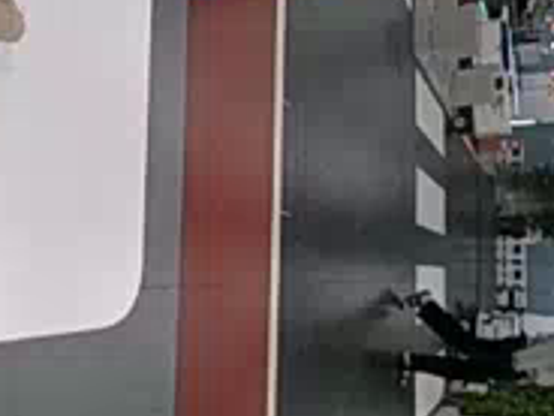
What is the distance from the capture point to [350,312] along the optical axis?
4303mm

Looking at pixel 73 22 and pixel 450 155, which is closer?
pixel 73 22

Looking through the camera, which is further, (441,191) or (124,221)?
(441,191)

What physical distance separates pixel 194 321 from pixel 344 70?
2.419 meters

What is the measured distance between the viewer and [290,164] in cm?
328.0

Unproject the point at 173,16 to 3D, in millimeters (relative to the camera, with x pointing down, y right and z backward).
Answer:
(-642, -351, -2159)

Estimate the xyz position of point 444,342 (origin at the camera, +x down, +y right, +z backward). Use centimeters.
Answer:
(138.0, 166.4, -721.7)

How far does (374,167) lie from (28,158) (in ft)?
15.383

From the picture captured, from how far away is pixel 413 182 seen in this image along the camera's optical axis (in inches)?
252.74

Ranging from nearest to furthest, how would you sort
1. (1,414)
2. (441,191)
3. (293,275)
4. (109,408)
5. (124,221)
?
(124,221), (1,414), (109,408), (293,275), (441,191)

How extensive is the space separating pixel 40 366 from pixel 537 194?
13811 millimetres

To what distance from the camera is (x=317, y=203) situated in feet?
12.014

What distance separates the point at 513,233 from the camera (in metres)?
14.326

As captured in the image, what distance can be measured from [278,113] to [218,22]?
27.27 inches

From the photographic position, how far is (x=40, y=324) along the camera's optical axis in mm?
345

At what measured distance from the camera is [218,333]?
2.476 meters

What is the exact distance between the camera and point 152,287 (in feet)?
6.594

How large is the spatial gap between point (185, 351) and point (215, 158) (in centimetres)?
72.2

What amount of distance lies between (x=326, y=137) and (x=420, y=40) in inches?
122.34

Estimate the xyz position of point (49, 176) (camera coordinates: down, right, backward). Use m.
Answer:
(-0.018, -0.128, -0.353)

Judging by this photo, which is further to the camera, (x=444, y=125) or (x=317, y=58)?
(x=444, y=125)

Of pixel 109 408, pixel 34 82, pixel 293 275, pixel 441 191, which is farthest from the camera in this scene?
pixel 441 191

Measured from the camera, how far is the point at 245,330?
106.75 inches
